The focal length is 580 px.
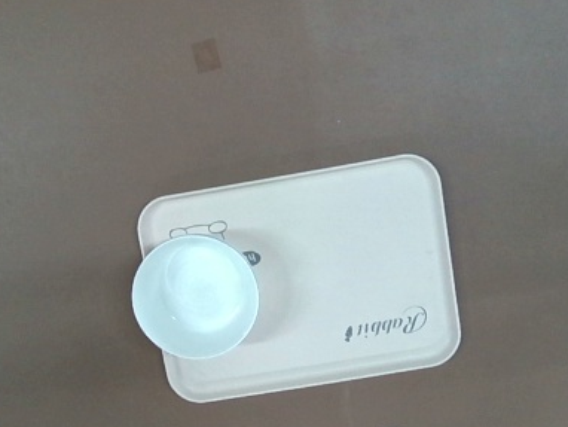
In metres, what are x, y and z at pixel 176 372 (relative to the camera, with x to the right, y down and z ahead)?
(-0.114, 0.168, 0.599)

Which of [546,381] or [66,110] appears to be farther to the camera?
[546,381]

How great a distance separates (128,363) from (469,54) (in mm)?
466

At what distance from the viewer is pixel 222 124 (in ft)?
1.88

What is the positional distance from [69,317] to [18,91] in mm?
237

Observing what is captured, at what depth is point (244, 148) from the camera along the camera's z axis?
1.890ft

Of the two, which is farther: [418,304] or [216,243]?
[418,304]

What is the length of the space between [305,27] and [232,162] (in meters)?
0.15

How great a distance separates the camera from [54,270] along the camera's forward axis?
0.58 meters

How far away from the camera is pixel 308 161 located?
1.902 feet

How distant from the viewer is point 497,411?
615mm

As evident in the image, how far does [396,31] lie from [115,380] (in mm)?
456

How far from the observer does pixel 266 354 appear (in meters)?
0.60

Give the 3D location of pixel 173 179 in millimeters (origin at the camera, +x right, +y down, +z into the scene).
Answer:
(-112, -34, 577)

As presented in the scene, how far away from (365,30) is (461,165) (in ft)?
0.54

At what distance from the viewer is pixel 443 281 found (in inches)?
23.48

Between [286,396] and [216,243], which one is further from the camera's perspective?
[286,396]

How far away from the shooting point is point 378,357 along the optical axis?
1.978ft

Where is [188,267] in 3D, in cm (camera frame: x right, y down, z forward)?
(-9.6, 5.3, 57.0)

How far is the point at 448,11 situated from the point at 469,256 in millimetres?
242

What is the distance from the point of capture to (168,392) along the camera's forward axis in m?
0.60
